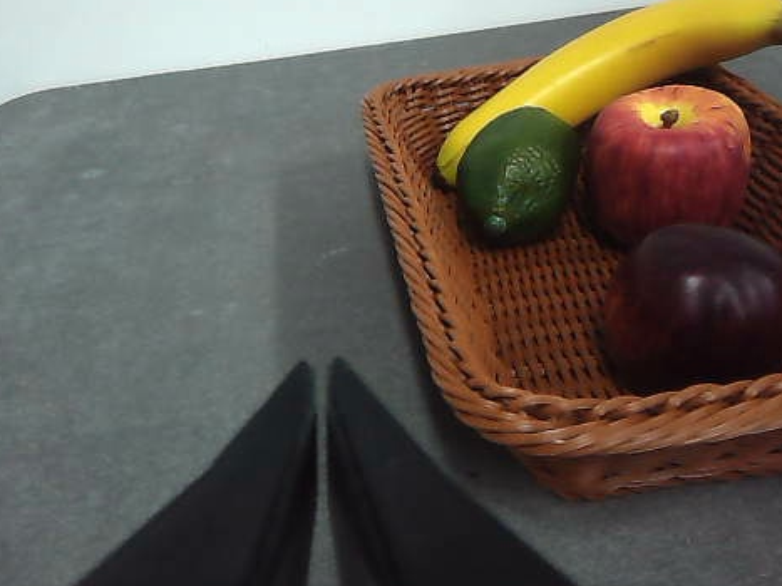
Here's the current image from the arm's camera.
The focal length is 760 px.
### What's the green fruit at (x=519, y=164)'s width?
It measures about 5.2 cm.

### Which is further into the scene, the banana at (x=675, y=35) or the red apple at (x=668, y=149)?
It's the banana.

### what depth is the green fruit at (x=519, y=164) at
It's roughly 35.2 cm from the lens.

